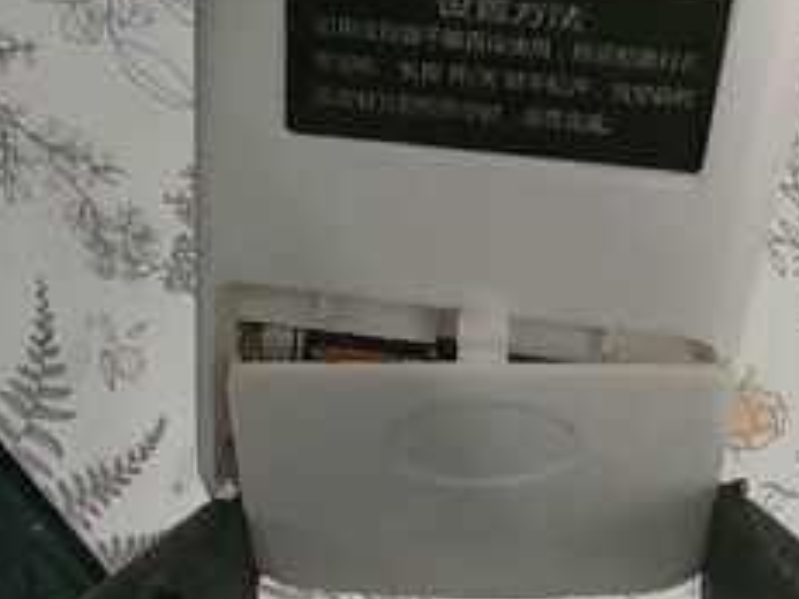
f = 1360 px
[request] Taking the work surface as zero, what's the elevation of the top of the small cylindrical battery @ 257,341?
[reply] Approximately 17.9 centimeters.
